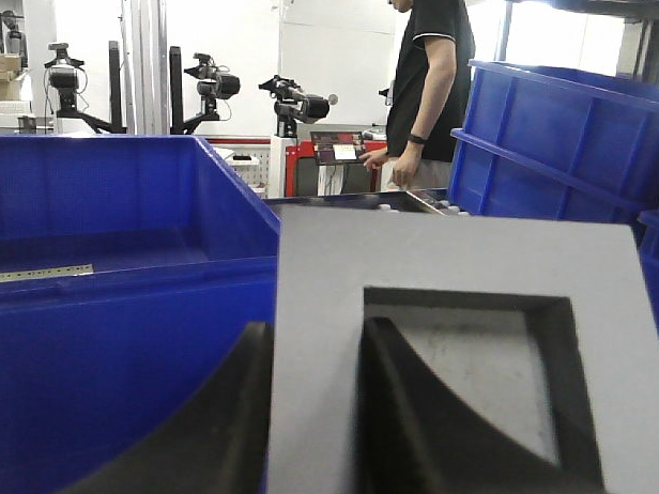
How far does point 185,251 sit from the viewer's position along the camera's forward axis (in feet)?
2.811

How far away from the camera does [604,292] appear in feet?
0.438

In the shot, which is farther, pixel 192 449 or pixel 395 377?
pixel 395 377

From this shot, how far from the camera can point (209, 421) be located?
0.255 feet

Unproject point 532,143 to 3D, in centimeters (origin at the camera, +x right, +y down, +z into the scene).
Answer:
(39.9, -20.4, 105.1)

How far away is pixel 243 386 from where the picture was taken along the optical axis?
0.294 ft

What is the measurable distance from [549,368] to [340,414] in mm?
55

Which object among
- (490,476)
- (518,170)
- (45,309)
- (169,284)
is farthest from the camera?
(518,170)

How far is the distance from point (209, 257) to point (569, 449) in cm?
75.1

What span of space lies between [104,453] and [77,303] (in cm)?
15.4

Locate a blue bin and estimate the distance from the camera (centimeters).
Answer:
[115,309], 43.7 centimeters

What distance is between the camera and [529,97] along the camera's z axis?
3.459 feet

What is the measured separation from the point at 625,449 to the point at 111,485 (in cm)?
10.7

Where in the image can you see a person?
(425, 86)

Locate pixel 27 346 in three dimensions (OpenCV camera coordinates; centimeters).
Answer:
(-23.5, 7.8, 41.6)

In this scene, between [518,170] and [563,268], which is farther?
[518,170]

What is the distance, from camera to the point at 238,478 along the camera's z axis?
2.80 inches

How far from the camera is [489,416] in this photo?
12.9cm

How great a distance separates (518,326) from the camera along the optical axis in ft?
0.453
